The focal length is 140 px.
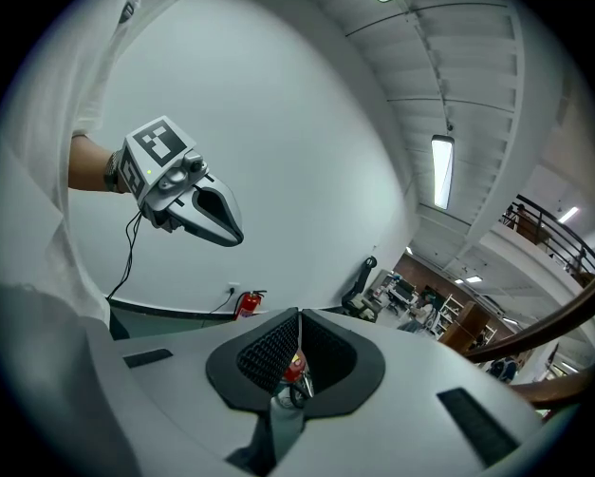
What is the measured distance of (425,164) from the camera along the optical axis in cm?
137.1

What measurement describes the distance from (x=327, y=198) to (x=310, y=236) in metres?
0.343

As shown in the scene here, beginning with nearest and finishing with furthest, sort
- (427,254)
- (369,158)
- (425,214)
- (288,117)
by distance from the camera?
(288,117) → (369,158) → (425,214) → (427,254)

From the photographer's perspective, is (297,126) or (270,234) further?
(270,234)

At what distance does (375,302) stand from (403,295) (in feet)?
11.226

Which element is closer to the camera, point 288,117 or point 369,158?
point 288,117

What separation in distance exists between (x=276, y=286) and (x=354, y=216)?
40.35 inches

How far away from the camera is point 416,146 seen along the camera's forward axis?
1234 millimetres

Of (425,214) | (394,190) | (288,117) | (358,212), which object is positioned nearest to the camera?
(288,117)

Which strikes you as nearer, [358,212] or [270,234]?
[270,234]

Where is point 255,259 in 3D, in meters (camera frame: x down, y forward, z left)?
(0.158, 1.036, 0.309)

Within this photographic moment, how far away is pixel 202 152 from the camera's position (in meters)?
0.578

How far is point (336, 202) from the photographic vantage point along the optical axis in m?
1.182

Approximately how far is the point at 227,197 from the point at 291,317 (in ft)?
0.611

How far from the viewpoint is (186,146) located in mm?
148

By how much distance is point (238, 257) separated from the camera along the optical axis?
0.954 meters

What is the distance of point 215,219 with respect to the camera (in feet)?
0.598

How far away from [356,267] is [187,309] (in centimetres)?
199.4

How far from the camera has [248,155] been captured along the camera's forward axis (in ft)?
2.288

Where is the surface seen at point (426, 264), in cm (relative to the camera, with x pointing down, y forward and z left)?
(115.1, 495.2, -563.0)

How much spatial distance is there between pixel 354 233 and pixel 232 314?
1463 millimetres

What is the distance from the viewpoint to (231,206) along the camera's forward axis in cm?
19.8

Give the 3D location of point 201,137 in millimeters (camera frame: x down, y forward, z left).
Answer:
(-492, 540, 469)
